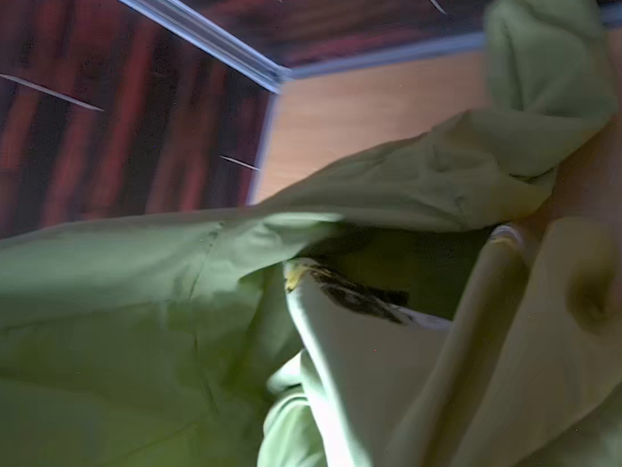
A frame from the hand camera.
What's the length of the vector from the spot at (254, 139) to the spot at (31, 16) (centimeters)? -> 38 cm
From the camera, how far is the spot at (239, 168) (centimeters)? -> 88 cm
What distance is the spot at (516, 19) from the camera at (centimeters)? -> 37 cm
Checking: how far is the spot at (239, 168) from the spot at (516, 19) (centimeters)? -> 63 cm
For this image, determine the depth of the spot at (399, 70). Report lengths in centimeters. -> 59 cm
